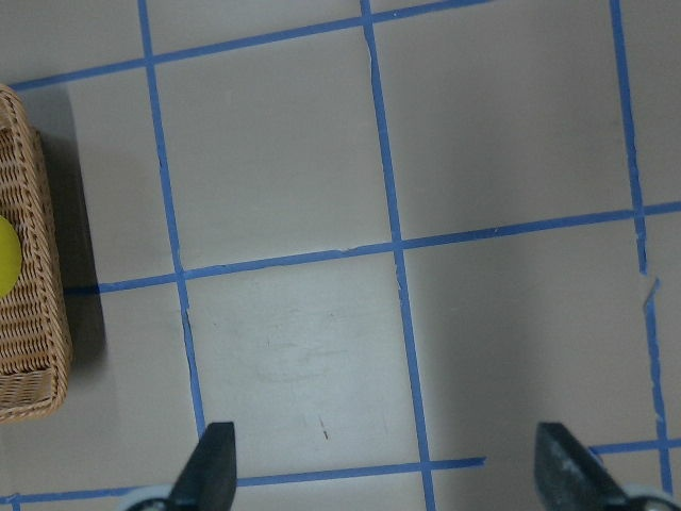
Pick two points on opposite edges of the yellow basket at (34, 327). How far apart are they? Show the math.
Real size ≈ 28.4 cm
Opposite edges: (35, 131), (35, 416)
Size in the image = 416 − 131 = 285 px
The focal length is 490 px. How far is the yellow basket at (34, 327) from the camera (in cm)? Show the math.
Distance from the camera = focal length × real size ÷ size in the image = 490 × 28.4 ÷ 285 = 48.8 cm
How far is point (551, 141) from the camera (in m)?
0.49
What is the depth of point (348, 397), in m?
0.52
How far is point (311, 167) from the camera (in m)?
0.51
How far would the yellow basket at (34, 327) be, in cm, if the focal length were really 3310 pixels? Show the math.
Distance from the camera = focal length × real size ÷ size in the image = 3310 × 28.4 ÷ 285 = 329.8 cm
